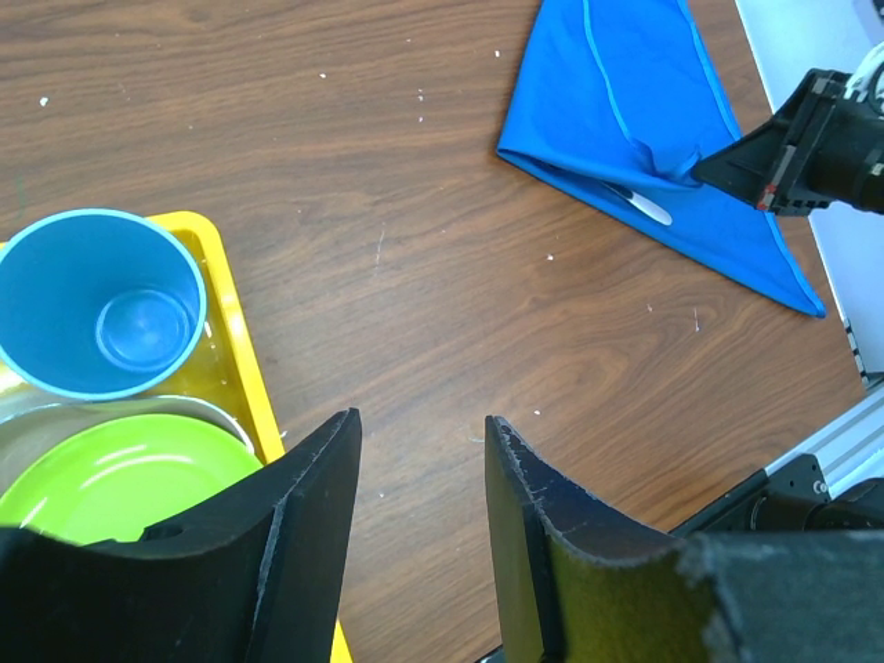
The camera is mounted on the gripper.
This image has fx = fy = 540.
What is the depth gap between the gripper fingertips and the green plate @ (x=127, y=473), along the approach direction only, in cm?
6.3 cm

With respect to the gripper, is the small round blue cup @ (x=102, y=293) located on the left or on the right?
left

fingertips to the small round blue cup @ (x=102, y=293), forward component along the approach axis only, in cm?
16.5 cm

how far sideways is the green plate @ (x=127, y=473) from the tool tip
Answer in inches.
left: 6.8 in

